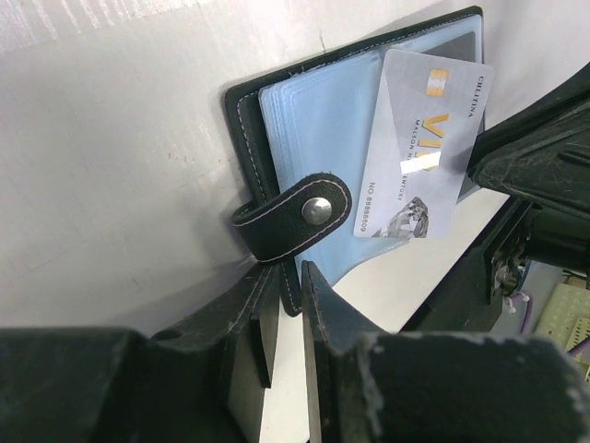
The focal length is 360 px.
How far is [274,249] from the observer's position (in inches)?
4.76

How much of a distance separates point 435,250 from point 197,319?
0.216 meters

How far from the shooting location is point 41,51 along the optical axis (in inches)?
3.33

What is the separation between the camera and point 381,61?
0.148 metres

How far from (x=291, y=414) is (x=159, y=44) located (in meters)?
0.179

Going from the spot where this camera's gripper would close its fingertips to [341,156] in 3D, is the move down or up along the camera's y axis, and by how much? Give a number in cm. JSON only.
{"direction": "up", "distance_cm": 4.4}

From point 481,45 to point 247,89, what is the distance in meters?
0.152

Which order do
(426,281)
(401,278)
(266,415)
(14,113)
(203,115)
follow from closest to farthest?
(14,113) → (203,115) → (266,415) → (401,278) → (426,281)

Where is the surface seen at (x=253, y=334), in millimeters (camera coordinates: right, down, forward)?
(-12, 29, 96)

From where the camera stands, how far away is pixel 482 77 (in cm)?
16.0

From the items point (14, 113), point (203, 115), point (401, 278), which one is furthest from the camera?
point (401, 278)

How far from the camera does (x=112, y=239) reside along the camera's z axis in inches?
4.19

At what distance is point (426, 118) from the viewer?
0.165m

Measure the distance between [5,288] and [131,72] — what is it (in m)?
0.065

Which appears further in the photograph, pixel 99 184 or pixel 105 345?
pixel 99 184

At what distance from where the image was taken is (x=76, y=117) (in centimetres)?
9.3

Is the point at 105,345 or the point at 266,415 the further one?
the point at 266,415

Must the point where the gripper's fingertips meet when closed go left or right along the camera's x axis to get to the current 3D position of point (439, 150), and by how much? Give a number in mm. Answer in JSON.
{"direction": "right", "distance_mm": 73}

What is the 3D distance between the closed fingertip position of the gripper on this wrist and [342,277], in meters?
0.050

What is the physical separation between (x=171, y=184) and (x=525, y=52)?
0.312m

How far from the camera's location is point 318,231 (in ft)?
0.389

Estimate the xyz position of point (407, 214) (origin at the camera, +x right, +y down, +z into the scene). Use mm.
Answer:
(57, -5, 188)

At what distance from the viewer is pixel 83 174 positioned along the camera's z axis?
97mm

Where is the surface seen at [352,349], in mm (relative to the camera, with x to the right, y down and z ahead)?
(5, 12, 35)

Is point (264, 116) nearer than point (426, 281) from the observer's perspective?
Yes

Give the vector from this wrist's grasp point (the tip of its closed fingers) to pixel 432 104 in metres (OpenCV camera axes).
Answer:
(0.065, -0.071, 0.013)

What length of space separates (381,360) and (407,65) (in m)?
0.150
